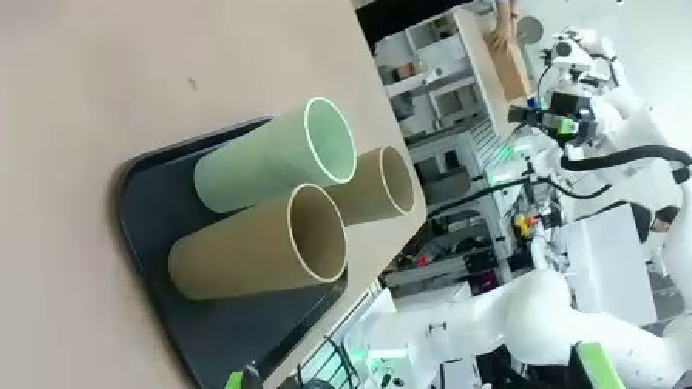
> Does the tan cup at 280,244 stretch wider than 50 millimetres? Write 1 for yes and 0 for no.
1
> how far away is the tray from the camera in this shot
It's about 550 millimetres away.
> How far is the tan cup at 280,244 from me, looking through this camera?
440 millimetres from the camera.
